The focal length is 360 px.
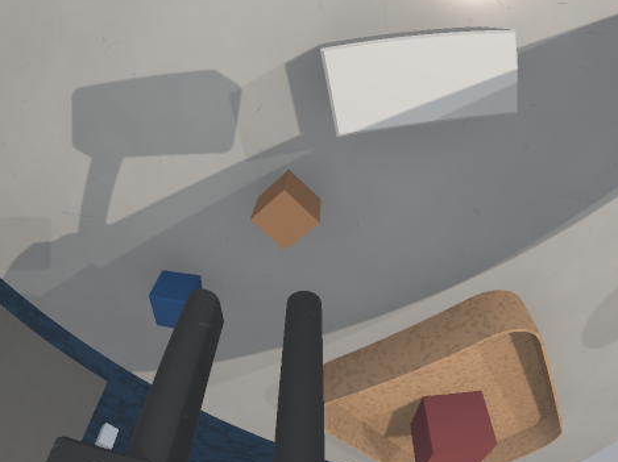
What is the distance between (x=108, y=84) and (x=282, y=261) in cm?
12.6

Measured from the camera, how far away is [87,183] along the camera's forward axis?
0.17 metres

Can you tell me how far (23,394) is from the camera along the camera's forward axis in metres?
1.50

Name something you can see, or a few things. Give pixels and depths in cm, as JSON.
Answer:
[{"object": "cube", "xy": [451, 432], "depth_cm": 22.5}, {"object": "tray", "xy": [473, 370], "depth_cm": 23.7}, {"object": "block", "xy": [286, 211], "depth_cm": 14.9}]

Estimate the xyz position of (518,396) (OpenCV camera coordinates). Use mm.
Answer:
(188, 152, 263)

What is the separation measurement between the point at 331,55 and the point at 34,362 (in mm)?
2489

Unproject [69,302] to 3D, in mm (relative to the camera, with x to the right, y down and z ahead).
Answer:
(-178, 54, 223)

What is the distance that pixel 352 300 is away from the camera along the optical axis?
0.20m

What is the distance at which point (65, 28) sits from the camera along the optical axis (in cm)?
12.4

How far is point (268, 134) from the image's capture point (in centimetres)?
15.3

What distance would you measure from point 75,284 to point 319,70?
0.690 ft

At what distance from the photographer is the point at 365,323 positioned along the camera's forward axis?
0.21 meters

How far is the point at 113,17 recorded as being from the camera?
12.4 cm

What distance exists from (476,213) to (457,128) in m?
0.05

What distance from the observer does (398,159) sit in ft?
0.51
